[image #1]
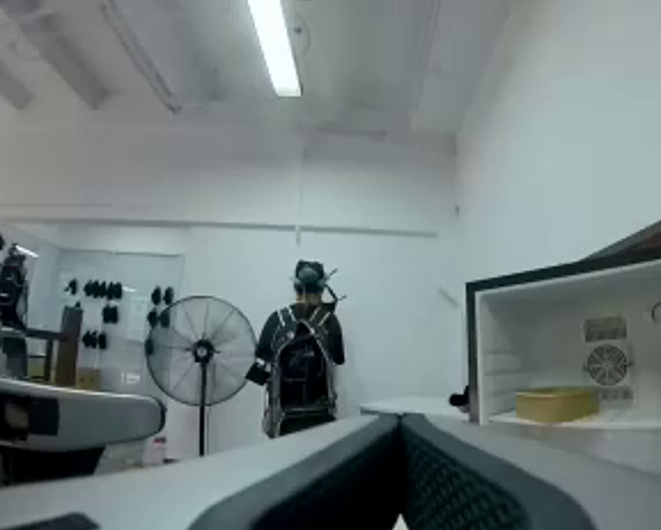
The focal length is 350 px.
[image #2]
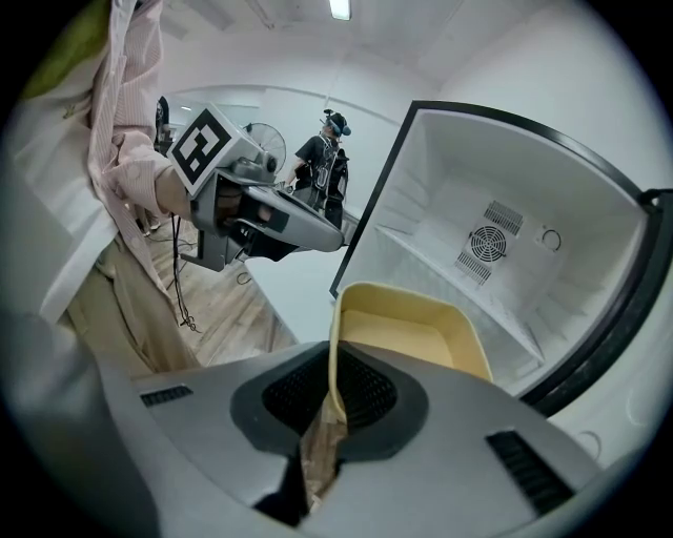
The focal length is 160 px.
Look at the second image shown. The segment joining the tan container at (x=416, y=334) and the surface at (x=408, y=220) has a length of 29 cm.
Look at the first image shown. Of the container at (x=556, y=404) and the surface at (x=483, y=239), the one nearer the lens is the container at (x=556, y=404).
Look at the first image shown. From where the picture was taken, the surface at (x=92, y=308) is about 347 cm away.
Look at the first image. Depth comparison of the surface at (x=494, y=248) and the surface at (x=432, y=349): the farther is the surface at (x=432, y=349).
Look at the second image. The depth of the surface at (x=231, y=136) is 9 cm.
